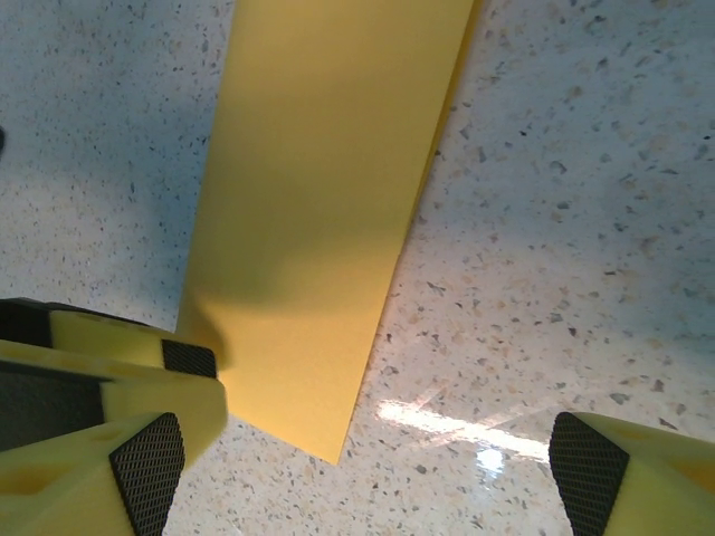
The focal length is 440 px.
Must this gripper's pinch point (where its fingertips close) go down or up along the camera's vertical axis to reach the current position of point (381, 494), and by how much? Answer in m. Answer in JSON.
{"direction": "down", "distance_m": 0.050}

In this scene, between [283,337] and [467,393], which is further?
[283,337]

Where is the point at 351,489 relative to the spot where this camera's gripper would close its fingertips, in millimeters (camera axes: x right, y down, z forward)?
(-4, 52, 81)

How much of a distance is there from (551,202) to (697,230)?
0.03 meters

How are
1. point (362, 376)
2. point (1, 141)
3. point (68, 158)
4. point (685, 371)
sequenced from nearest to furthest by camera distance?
1. point (685, 371)
2. point (362, 376)
3. point (68, 158)
4. point (1, 141)

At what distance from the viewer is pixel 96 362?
0.11 meters

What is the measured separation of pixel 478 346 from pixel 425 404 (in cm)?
3.0

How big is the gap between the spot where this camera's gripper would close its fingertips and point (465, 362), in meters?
0.06

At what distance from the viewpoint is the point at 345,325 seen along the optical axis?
16.4 cm

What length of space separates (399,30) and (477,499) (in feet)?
0.51

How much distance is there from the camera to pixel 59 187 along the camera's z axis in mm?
272

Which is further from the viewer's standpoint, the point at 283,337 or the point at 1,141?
the point at 1,141

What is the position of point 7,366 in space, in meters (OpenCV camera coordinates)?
(-0.076, 0.020, 0.093)

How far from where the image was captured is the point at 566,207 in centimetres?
12.0

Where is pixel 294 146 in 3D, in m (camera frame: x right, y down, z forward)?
(-0.025, -0.048, 0.165)

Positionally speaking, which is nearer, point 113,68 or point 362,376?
point 362,376

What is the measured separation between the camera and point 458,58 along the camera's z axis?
130 millimetres

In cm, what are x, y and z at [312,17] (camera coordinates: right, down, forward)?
(-1.7, -9.1, 15.4)

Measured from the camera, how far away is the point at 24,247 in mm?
311

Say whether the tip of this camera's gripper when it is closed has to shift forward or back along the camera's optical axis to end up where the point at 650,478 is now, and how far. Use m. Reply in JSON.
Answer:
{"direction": "back", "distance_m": 0.030}

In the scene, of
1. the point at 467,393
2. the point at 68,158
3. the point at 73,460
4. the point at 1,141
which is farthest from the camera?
the point at 1,141

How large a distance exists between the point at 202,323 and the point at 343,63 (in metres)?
0.13

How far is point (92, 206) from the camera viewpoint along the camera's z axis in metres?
0.25

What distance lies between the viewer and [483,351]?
0.14 meters

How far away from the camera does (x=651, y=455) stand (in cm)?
6.8

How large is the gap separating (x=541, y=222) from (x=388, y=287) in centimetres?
5.4

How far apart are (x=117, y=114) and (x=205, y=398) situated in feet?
0.59
